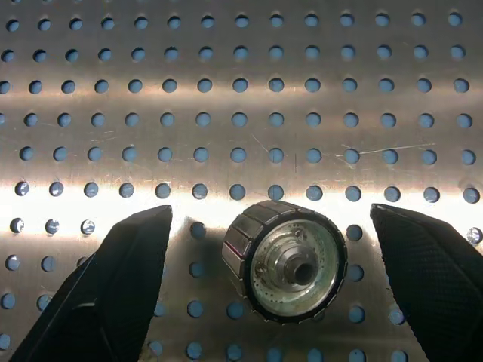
Let me know whether the flanged metal roller @ (284, 252) exceeds 2 centimeters in width. Return a boolean.
Answer: true
please estimate depth for the flanged metal roller @ (284, 252)
Report lengths in cm.
Answer: Measured from the camera, the flanged metal roller @ (284, 252) is 8.5 centimeters away.
